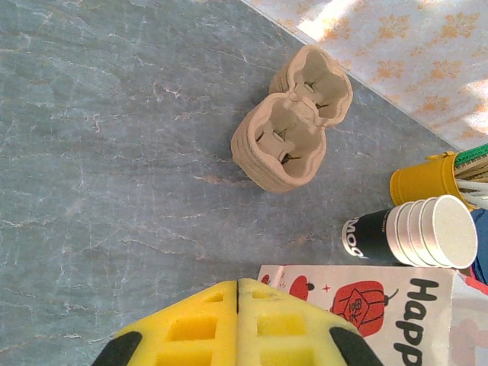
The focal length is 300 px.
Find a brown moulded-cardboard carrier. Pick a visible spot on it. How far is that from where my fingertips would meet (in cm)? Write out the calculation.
Where the fingertips would meet: at (244, 294), depth ≈ 9.4 cm
Brown moulded-cardboard carrier: at (278, 141), depth ≈ 41.0 cm
Ahead = object depth - fingertip depth = 41.0 - 9.4 = 31.6 cm
Right of the fingertips ≈ 5.1 cm
Down from the fingertips ≈ -9.2 cm
Total distance = √(ahead² + right² + down²) = √(31.6² + 5.1² + (-9.2)²) = 33.3 cm
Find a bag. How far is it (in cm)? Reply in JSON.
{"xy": [419, 316], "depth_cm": 19.3}
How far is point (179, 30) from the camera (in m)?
0.429
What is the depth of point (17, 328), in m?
0.284
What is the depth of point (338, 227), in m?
0.488
